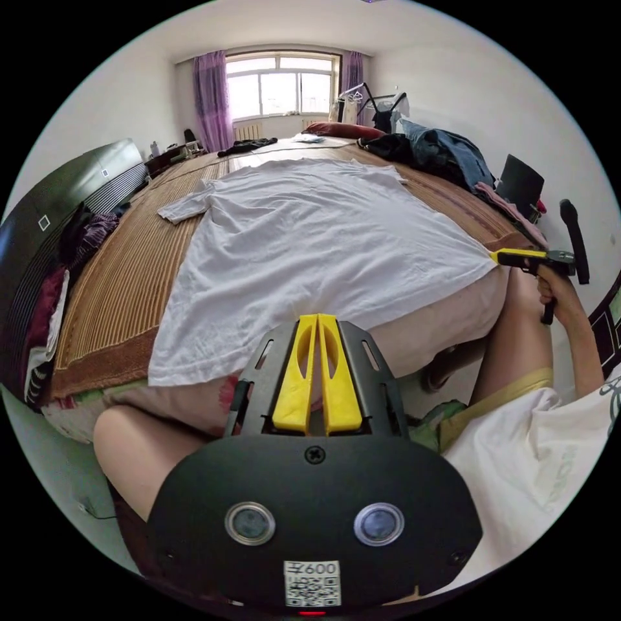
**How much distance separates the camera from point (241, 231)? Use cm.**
33.7 centimetres

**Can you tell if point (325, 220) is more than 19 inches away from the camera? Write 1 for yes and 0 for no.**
0

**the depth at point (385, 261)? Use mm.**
288 millimetres

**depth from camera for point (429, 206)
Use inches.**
17.9 inches

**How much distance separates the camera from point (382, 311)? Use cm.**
23.7 centimetres

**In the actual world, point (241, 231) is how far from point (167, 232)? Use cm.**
27.0 centimetres

